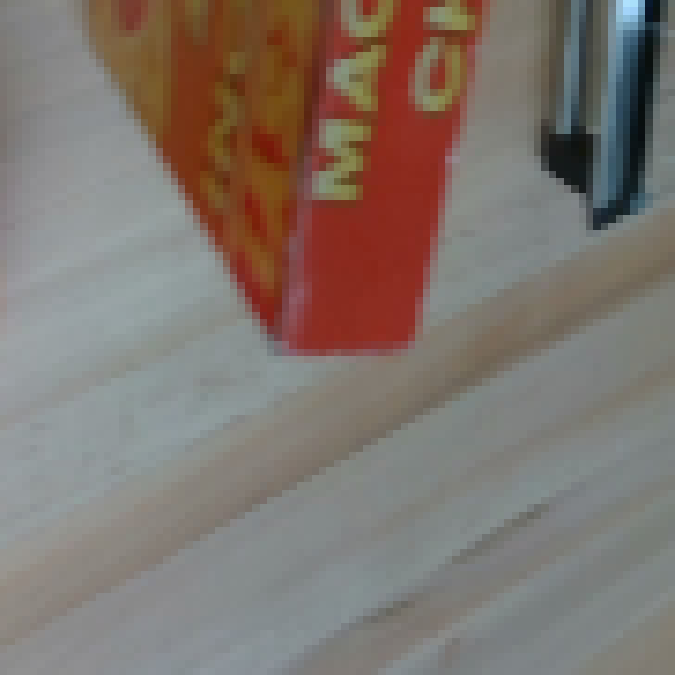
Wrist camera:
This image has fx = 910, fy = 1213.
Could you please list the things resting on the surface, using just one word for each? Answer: Box, metal
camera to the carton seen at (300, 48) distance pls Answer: Roughly 18.3 cm.
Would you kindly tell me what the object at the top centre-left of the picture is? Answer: It is a red cardboard box with yellow lettering.
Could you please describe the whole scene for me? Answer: A red box with yellow lettering, decorated in yellow and orange on one side, is on a pale wooden surface with visible grain. Part of a shiny metal and black object shows at the upper right. The picture is rather blurry.
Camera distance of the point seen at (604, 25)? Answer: Roughly 39.8 cm.
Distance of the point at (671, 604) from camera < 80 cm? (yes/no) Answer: Yes.
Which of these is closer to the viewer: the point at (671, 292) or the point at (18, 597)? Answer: The point at (18, 597).
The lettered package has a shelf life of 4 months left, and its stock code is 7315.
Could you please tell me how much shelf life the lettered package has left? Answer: The lettered package has 4 months of shelf life left.
